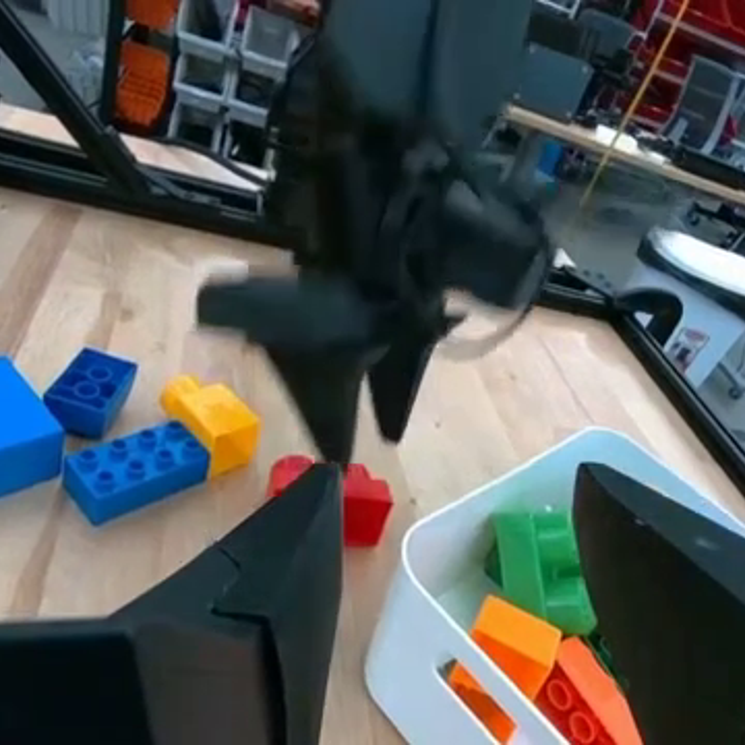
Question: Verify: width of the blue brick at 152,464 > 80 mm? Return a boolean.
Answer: false

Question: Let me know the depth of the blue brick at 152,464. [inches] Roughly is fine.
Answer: 13 in

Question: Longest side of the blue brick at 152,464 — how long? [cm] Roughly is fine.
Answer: 7 cm

